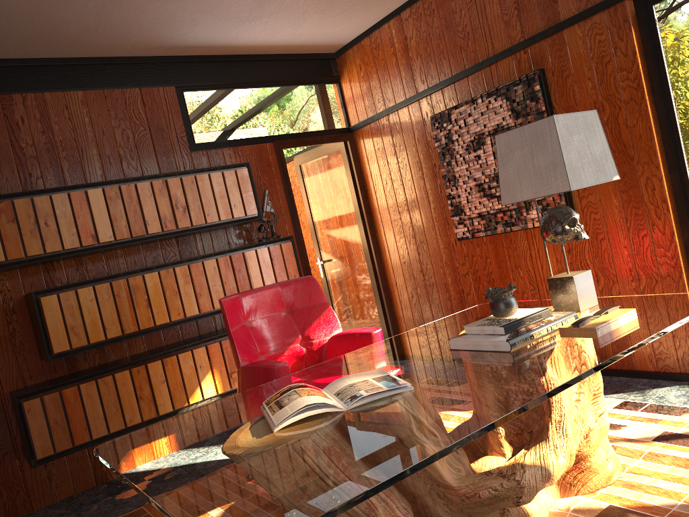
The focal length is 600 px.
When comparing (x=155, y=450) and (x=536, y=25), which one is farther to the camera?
(x=536, y=25)

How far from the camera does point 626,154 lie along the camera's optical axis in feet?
10.1

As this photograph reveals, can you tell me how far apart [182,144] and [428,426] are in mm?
3182

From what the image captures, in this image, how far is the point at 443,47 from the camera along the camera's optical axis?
3.91m

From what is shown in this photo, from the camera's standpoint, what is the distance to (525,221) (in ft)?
11.8

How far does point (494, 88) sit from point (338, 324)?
5.66ft

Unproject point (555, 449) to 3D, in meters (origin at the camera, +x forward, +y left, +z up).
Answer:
(2.04, -0.72, -0.65)

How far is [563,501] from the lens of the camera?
215cm

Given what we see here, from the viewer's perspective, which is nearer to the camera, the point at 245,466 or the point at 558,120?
the point at 245,466

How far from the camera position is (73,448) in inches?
128

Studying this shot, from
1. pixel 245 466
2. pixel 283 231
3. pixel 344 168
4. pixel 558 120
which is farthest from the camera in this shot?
pixel 344 168

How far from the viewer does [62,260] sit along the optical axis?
3.53 m

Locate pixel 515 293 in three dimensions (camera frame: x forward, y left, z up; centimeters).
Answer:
(385, -110, -22)

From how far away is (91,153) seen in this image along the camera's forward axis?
3.73 meters

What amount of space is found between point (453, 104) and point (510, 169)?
1794mm

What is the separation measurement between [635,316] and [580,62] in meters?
1.75

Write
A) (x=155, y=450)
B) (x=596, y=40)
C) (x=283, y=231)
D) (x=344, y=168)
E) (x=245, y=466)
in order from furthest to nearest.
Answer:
(x=344, y=168)
(x=283, y=231)
(x=596, y=40)
(x=155, y=450)
(x=245, y=466)

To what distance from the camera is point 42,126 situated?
3.59 m

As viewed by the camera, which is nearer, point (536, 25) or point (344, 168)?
point (536, 25)

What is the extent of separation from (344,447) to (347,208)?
3.72 metres

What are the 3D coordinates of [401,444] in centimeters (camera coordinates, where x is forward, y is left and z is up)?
(133, -13, -42)

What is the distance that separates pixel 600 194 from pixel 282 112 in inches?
94.8

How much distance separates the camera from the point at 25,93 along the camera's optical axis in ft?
11.7
